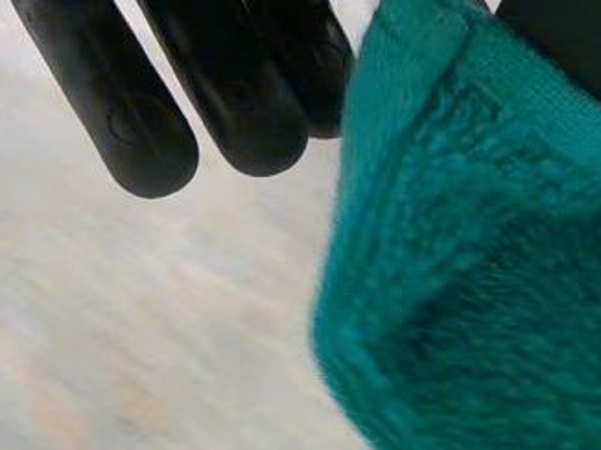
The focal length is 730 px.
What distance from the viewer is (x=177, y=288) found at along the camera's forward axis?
601mm

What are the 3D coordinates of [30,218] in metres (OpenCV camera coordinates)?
(-0.218, -0.006, 0.600)

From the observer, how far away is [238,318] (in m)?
0.601

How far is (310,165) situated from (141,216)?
0.492ft

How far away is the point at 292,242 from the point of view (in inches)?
24.37

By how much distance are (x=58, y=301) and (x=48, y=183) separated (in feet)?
0.320

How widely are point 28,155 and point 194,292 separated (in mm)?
179

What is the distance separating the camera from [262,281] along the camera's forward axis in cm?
61.0

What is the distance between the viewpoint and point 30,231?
598 millimetres

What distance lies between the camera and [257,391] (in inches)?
23.27

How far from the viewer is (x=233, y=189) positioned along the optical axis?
62.3 centimetres

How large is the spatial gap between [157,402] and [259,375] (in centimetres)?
8.1

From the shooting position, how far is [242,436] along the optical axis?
58.3 centimetres

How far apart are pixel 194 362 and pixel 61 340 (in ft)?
0.343

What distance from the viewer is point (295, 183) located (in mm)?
630

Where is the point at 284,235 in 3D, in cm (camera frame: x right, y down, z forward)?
(-1.3, 0.8, 61.9)

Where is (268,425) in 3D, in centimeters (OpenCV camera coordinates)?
(-2.5, 15.8, 58.7)

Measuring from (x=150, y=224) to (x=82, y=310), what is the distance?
0.087m
